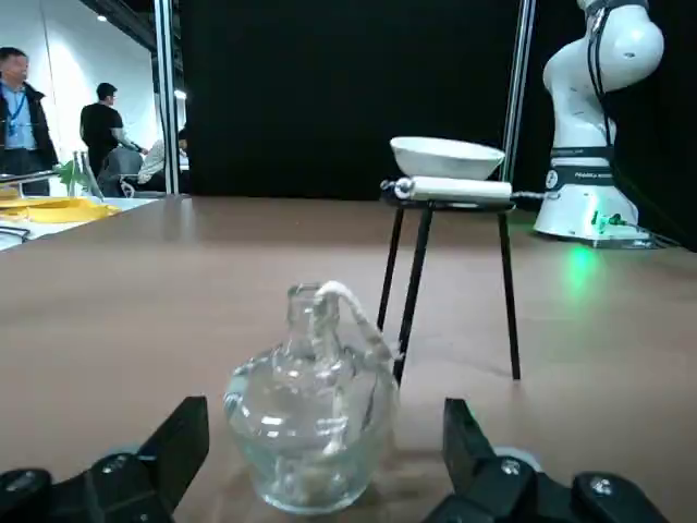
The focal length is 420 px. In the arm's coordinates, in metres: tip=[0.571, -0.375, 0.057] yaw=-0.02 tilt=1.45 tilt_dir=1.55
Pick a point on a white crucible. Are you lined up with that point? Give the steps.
White crucible: pixel (447, 159)
Where the gripper would land if lowered vertically: (327, 449)
Error right in the image ≈ 0.055 m
Error up in the image ≈ 0.089 m
Image right, in the arm's axes = (cos(yaw), sin(yaw)) = (cos(-0.02), sin(-0.02)) = (1.000, -0.020)
Image up, in the arm's axes = (-sin(yaw), cos(yaw)) = (0.020, 1.000)
Move = error right · image right + error up · image up = 0.055 · (1.000, -0.020) + 0.089 · (0.020, 1.000) = (0.057, 0.088) m
Target = tip + move = (0.571, -0.375) + (0.057, 0.088) = (0.628, -0.287) m
Length of the move = √(0.057² + 0.088²) = 0.105 m
Lined up (within 0.02 m)? 0.105 ≥ 0.02, so no
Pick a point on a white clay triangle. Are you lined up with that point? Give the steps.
White clay triangle: pixel (451, 189)
Where the gripper would land if lowered vertically: (327, 449)
Error right in the image ≈ 0.058 m
Error up in the image ≈ 0.088 m
Image right, in the arm's axes = (cos(yaw), sin(yaw)) = (cos(-0.02), sin(-0.02)) = (1.000, -0.020)
Image up, in the arm's axes = (-sin(yaw), cos(yaw)) = (0.020, 1.000)
Move = error right · image right + error up · image up = 0.058 · (1.000, -0.020) + 0.088 · (0.020, 1.000) = (0.060, 0.087) m
Target = tip + move = (0.571, -0.375) + (0.060, 0.087) = (0.631, -0.288) m
Length of the move = √(0.060² + 0.087²) = 0.106 m
Lined up (within 0.02 m)? 0.106 ≥ 0.02, so no
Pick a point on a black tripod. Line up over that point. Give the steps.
Black tripod: pixel (415, 283)
Where the gripper would land if lowered vertically: (327, 449)
Error right in the image ≈ 0.042 m
Error up in the image ≈ 0.087 m
Image right, in the arm's axes = (cos(yaw), sin(yaw)) = (cos(-0.02), sin(-0.02)) = (1.000, -0.020)
Image up, in the arm's axes = (-sin(yaw), cos(yaw)) = (0.020, 1.000)
Move = error right · image right + error up · image up = 0.042 · (1.000, -0.020) + 0.087 · (0.020, 1.000) = (0.044, 0.086) m
Target = tip + move = (0.571, -0.375) + (0.044, 0.086) = (0.615, -0.289) m
Length of the move = √(0.044² + 0.086²) = 0.097 m
Lined up to begin with (within 0.02 m)? 0.097 ≥ 0.02, so no
